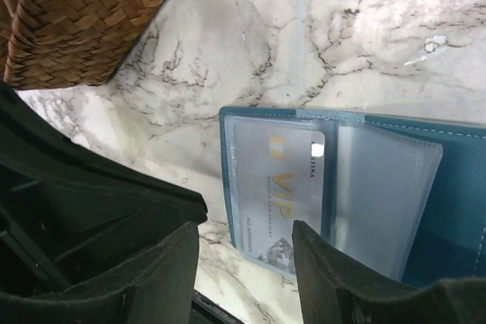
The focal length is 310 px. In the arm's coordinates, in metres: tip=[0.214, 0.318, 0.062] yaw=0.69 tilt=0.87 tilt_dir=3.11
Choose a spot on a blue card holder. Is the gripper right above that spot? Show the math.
Blue card holder: at (458, 231)
Spot straight below the gripper: (285, 207)
Offset right in the image ≈ 0.079 m
Offset up in the image ≈ 0.006 m, after correcting for the viewing angle (in raw pixels, the point is below the landing spot)
Image right, in the arm's axes = (cos(yaw), sin(yaw)) = (cos(0.69), sin(0.69)) = (0.771, 0.637)
Image up, in the arm's axes = (-sin(yaw), cos(yaw)) = (-0.637, 0.771)
Move = offset right × image right + offset up × image up = 0.079 × (0.771, 0.637) + 0.006 × (-0.637, 0.771) = (0.057, 0.055) m
New position = tip + move = (0.214, 0.318) + (0.057, 0.055) = (0.271, 0.373) m
Distance to move = √(0.057² + 0.055²) = 0.079 m
Lined up (within 0.02 m)? 0.079 ≥ 0.02, so no
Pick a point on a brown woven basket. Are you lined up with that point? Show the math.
Brown woven basket: at (62, 41)
Spot straight below the gripper: (285, 207)
Offset right in the image ≈ -0.143 m
Offset up in the image ≈ 0.092 m
Image right, in the arm's axes = (cos(yaw), sin(yaw)) = (cos(0.69), sin(0.69)) = (0.771, 0.637)
Image up, in the arm's axes = (-sin(yaw), cos(yaw)) = (-0.637, 0.771)
Move = offset right × image right + offset up × image up = -0.143 × (0.771, 0.637) + 0.092 × (-0.637, 0.771) = (-0.169, -0.020) m
New position = tip + move = (0.214, 0.318) + (-0.169, -0.020) = (0.045, 0.298) m
Distance to move = √((-0.169)² + (-0.020)²) = 0.170 m
Lined up (within 0.02 m)? 0.170 ≥ 0.02, so no
